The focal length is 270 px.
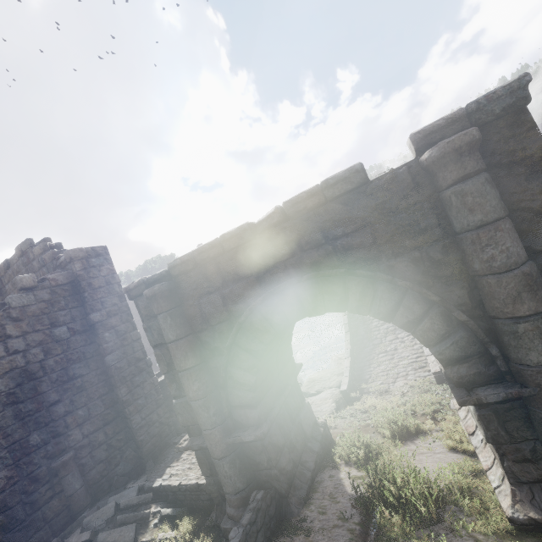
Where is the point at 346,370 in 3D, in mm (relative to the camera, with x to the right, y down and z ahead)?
(3734, 4903, 13352)

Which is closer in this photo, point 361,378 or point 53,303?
point 53,303

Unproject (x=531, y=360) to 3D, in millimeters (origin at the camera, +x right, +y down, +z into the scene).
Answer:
(3322, 1140, 3457)

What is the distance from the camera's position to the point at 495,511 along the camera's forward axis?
4.12m

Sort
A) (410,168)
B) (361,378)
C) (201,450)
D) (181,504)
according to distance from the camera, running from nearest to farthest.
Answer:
1. (410,168)
2. (201,450)
3. (181,504)
4. (361,378)

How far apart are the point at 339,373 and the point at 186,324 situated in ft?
38.6

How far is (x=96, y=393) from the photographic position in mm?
8320

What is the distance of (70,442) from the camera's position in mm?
7453

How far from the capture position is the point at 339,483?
19.2 feet

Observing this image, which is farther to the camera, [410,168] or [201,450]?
[201,450]

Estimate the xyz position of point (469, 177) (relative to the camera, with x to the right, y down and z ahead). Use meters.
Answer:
(2.55, -1.20, 3.48)

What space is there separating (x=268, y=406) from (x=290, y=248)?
11.4 ft

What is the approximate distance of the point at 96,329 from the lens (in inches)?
343

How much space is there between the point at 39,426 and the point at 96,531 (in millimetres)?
2915

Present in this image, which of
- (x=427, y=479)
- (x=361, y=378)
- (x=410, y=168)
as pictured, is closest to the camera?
(x=410, y=168)

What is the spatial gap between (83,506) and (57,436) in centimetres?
191

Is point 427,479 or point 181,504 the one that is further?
point 181,504

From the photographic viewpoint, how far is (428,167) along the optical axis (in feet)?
12.3

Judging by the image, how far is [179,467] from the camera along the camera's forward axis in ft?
25.3

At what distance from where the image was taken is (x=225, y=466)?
542cm

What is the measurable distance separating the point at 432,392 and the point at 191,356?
27.2 feet

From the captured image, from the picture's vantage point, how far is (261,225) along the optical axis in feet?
16.5

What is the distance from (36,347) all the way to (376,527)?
29.7 feet
